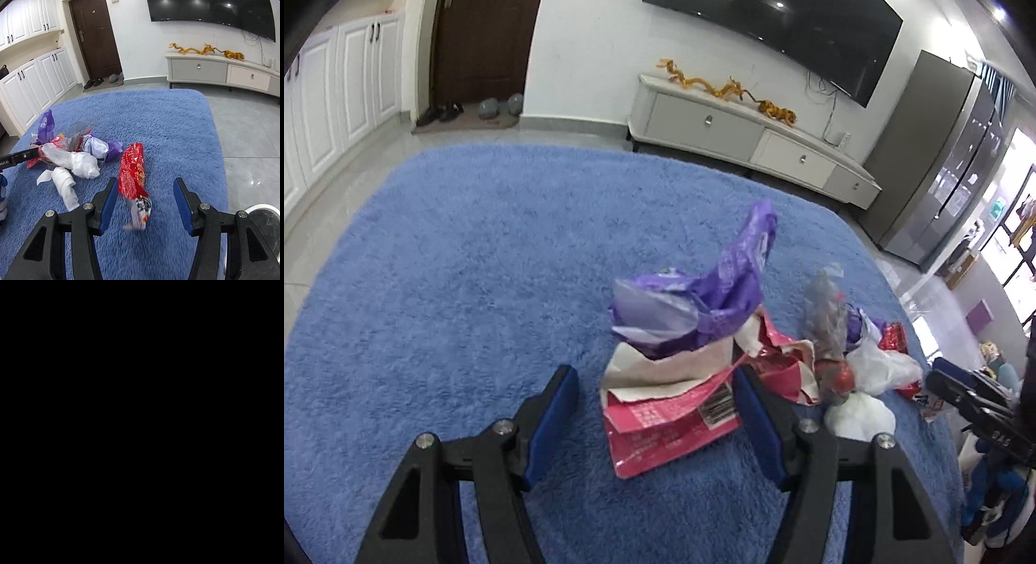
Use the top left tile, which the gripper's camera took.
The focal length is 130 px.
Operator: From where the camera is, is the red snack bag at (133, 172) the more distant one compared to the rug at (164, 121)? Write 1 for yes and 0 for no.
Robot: 0
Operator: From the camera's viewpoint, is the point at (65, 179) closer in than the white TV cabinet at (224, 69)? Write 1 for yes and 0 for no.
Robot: 1
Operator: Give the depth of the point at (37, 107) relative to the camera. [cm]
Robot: 148.5 cm
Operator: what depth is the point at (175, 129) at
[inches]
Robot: 8.2 in
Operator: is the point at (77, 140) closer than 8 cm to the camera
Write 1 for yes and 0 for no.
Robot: 0
